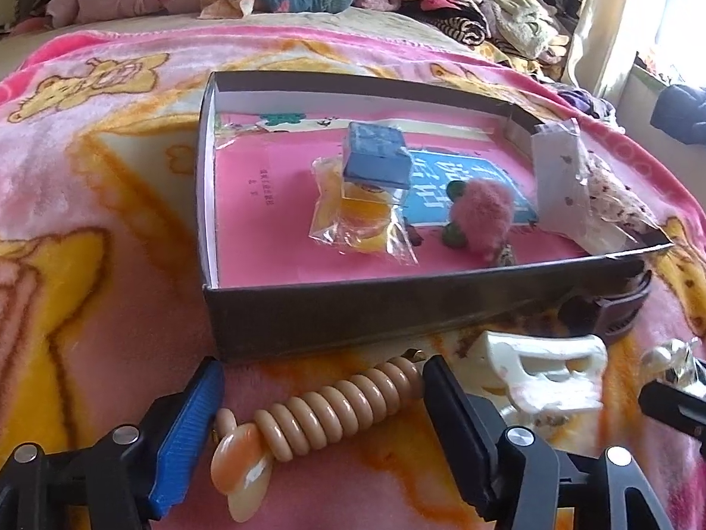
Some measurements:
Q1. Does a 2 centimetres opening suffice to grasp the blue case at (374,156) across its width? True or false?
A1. false

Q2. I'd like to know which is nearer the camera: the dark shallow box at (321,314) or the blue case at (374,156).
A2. the dark shallow box

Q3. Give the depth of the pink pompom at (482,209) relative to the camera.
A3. around 16.4 centimetres

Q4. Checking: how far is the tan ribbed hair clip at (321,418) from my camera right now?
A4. around 10.2 centimetres

